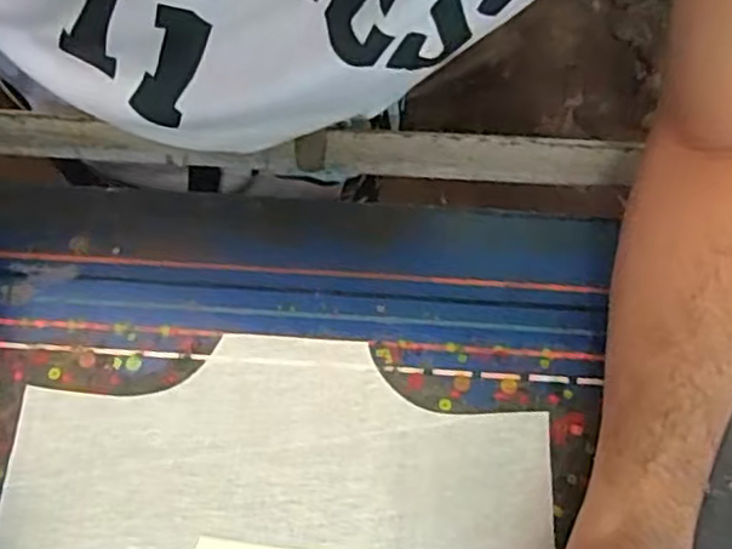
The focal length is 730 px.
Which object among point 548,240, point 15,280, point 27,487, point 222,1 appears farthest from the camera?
point 548,240

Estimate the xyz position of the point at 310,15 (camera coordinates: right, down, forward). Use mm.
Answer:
(-25, -111, 329)

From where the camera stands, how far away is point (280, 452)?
0.42 metres

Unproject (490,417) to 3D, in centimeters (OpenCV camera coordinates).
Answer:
(7.2, 8.6, 42.8)

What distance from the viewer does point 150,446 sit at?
411mm

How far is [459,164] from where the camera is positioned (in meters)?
0.51

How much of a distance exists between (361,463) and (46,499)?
0.18 metres

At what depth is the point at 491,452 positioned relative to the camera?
42.2 cm

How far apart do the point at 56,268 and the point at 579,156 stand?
0.35 m

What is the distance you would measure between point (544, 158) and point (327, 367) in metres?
0.20

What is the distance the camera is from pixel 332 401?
1.414 feet

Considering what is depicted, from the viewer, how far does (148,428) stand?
415 millimetres

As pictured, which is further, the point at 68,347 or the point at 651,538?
the point at 68,347

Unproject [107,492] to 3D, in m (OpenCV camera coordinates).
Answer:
(-0.147, 0.125, 0.399)

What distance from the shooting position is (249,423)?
0.42 m

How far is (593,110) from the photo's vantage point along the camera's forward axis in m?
1.61

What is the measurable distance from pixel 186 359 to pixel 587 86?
4.512ft

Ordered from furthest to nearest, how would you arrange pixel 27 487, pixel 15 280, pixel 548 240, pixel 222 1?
pixel 548 240, pixel 15 280, pixel 27 487, pixel 222 1

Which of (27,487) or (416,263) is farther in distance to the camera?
(416,263)

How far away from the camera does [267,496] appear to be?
405mm

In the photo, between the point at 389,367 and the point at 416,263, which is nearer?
the point at 389,367

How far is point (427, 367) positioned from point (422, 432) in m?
0.04

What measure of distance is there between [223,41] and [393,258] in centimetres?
19.4
